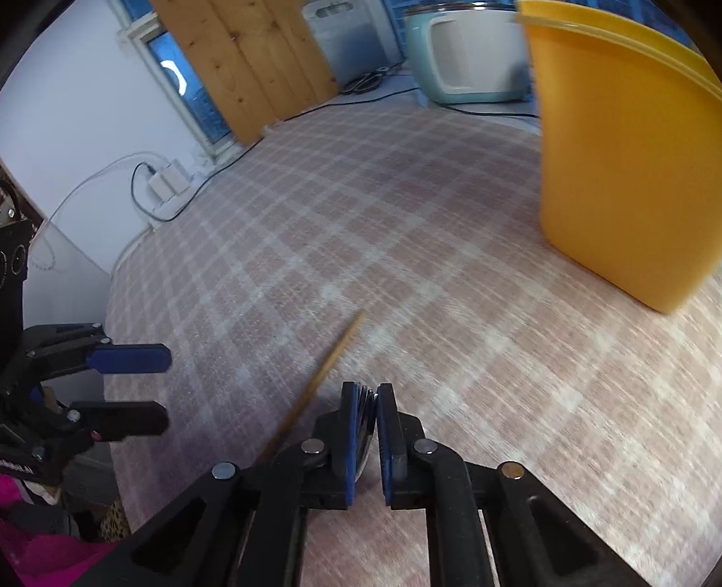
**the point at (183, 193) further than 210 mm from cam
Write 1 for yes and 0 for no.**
1

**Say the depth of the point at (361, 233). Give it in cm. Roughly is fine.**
21 cm.

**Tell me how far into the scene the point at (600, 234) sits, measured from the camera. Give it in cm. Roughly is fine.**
11 cm.

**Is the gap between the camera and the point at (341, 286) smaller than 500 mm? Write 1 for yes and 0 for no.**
1

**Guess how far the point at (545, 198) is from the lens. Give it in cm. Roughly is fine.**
14 cm.

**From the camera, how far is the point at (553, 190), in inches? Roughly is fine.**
5 in.

